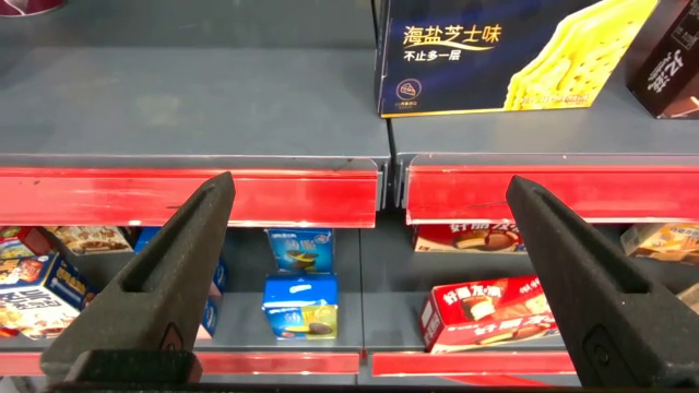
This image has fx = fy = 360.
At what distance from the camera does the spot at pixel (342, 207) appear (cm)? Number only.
23.7
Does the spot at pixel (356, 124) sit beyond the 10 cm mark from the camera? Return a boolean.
True
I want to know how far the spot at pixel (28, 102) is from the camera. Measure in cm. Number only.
27.1
